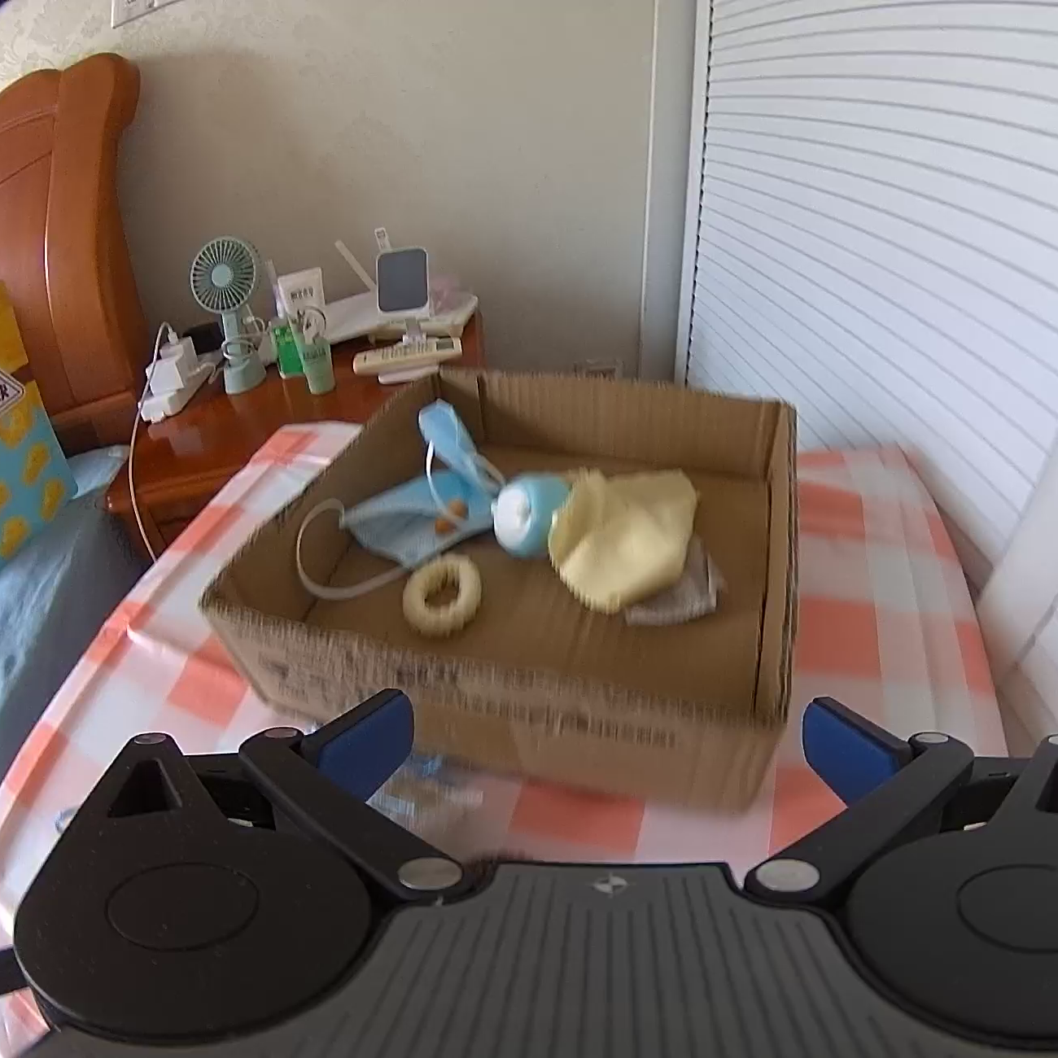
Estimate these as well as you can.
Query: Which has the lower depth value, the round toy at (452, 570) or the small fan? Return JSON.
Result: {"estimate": "round toy"}
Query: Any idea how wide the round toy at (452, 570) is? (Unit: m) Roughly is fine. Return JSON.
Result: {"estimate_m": 0.04}
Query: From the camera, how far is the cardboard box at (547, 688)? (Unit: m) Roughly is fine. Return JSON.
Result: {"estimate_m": 0.20}
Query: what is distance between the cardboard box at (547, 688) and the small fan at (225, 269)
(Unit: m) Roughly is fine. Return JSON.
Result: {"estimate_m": 0.73}
